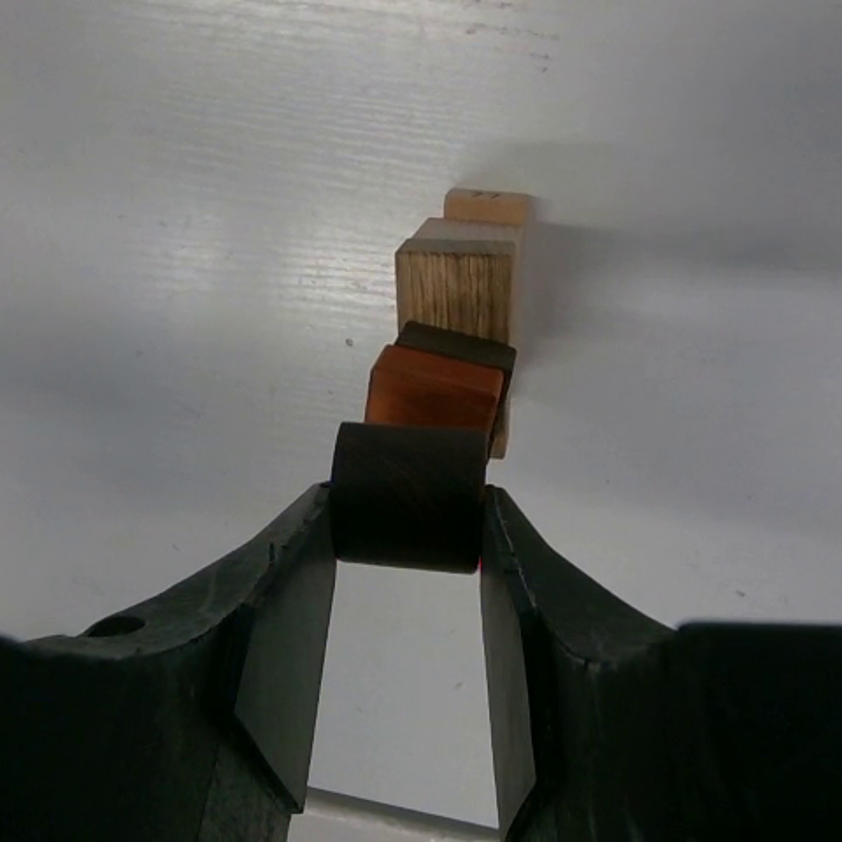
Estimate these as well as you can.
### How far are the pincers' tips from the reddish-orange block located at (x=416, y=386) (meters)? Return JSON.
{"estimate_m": 0.027}

